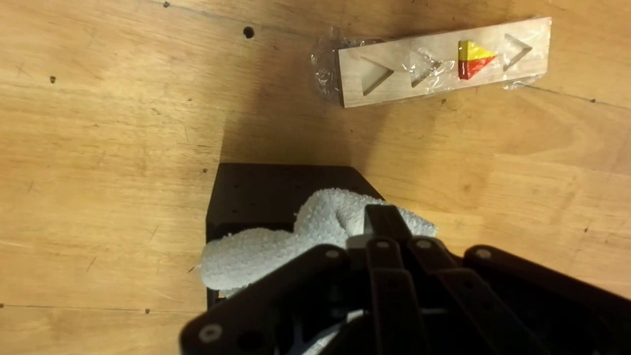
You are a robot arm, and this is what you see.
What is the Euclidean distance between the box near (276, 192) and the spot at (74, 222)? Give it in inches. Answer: roughly 8.2 in
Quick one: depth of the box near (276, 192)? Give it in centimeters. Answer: roughly 28.5 cm
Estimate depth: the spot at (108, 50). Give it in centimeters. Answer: roughly 30.3 cm
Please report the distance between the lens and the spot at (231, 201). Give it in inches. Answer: roughly 10.1 in
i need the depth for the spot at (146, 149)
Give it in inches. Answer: roughly 13.2 in
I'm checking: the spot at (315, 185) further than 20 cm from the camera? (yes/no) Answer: yes
